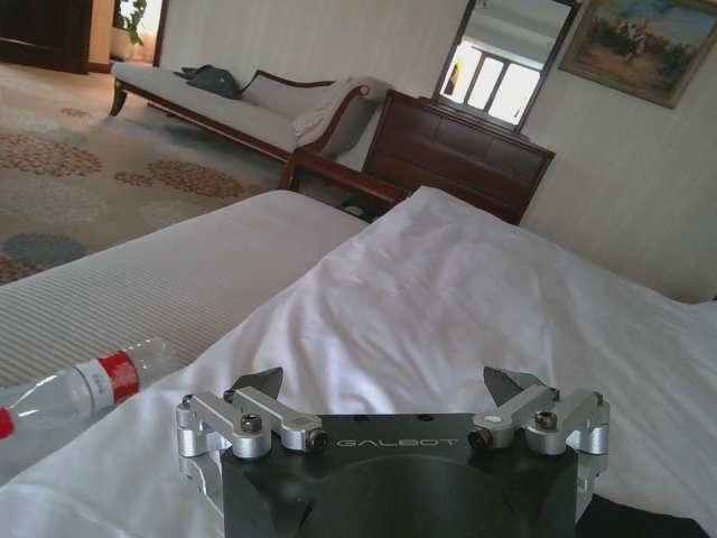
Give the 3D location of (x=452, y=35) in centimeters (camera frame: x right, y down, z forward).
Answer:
(65.9, -171.6, 314.8)

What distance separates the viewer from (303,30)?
3.408m

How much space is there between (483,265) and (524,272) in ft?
0.385

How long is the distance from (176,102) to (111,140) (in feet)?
1.923

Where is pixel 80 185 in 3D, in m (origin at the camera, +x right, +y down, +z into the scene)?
(-1.334, -0.426, 2.092)

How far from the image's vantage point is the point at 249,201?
4.671 feet

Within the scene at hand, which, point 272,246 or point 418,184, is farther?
point 418,184

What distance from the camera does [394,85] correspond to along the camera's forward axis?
11.027ft

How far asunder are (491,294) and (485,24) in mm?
2851

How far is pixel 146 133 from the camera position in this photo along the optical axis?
315.2 centimetres

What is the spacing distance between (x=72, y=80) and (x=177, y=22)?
3.425 feet

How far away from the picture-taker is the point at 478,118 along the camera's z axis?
318.3 centimetres

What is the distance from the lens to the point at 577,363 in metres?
0.749

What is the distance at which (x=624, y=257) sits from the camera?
3309 millimetres

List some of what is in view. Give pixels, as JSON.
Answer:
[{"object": "plastic water bottle", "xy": [78, 388]}]

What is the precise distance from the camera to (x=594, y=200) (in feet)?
10.641

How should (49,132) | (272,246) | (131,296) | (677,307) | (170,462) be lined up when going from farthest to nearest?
(49,132), (677,307), (272,246), (131,296), (170,462)
